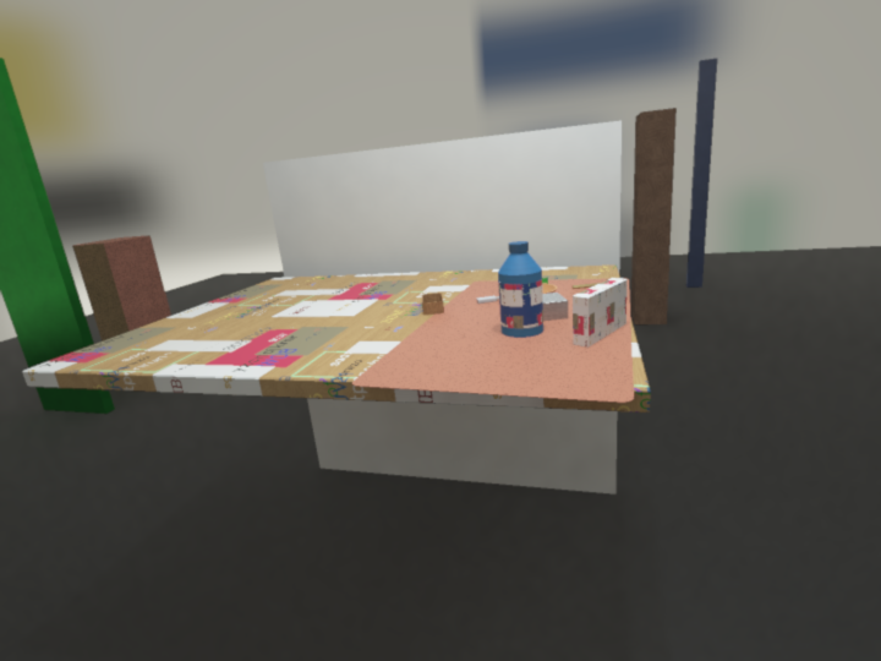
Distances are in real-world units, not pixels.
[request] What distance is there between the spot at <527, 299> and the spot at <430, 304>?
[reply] 239 millimeters.
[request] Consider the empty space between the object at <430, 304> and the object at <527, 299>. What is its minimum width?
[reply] 161 millimeters.
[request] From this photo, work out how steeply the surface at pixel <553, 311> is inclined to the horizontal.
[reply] 90°.
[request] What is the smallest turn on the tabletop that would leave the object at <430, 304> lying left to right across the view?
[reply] 88°.
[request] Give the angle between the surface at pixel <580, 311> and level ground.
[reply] 90°.
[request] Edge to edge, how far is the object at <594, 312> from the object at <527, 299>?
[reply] 67 millimeters.
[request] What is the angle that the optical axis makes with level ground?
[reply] 17°.
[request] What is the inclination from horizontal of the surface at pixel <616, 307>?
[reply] 90°.
